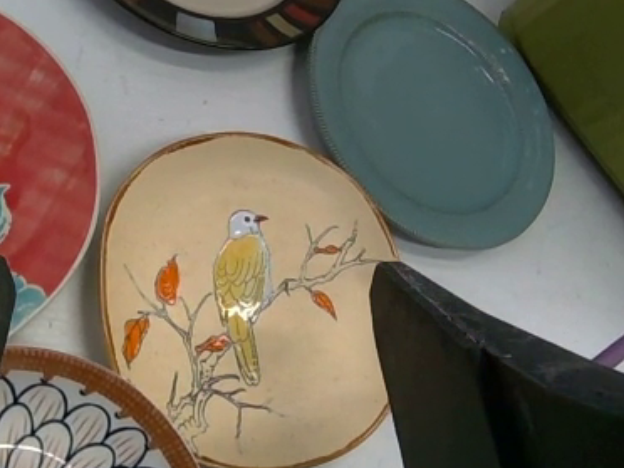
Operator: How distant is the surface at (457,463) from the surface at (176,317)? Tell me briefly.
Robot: approx 281 millimeters
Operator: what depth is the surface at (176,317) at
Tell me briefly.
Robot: Approximately 366 millimeters.
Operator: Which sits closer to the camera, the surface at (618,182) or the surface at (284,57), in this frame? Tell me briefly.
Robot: Closer: the surface at (284,57)
